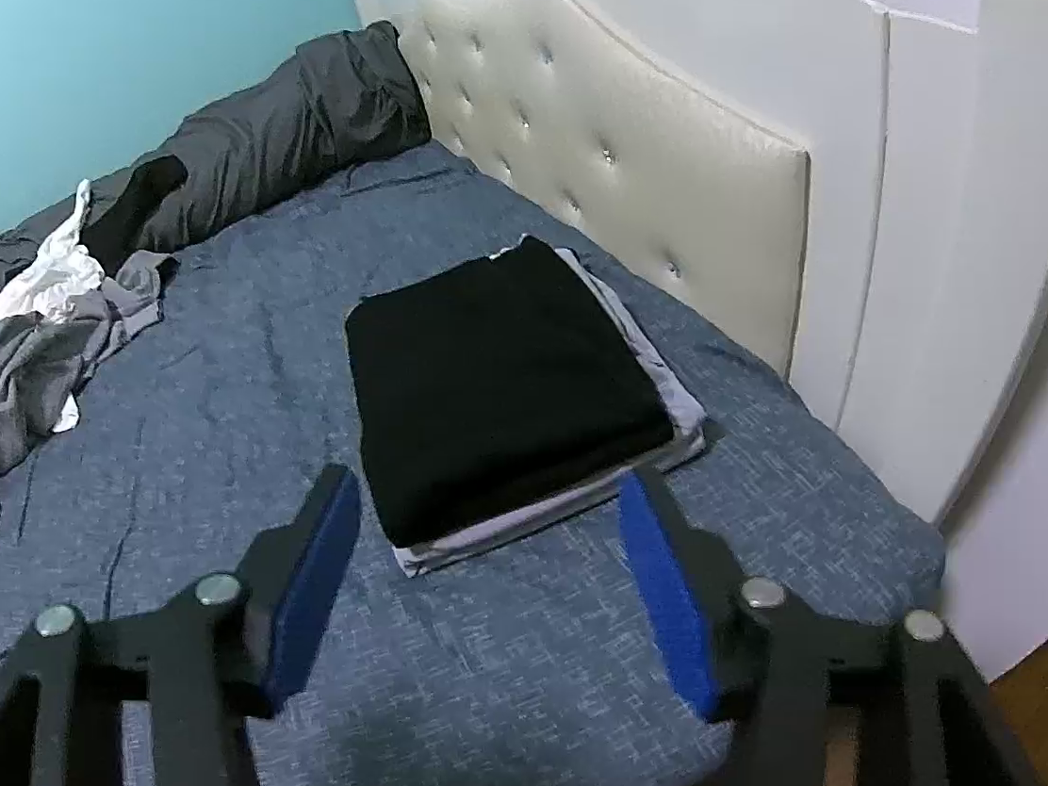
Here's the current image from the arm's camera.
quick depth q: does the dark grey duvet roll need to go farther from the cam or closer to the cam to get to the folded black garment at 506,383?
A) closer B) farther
A
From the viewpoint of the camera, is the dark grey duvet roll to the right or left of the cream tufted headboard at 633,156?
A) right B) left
B
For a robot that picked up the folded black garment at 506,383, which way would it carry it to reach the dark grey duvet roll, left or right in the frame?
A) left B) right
A
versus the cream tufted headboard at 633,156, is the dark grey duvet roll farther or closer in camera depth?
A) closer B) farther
B
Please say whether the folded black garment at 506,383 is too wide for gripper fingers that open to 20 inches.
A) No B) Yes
A
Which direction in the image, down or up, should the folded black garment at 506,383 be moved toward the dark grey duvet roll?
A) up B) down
A
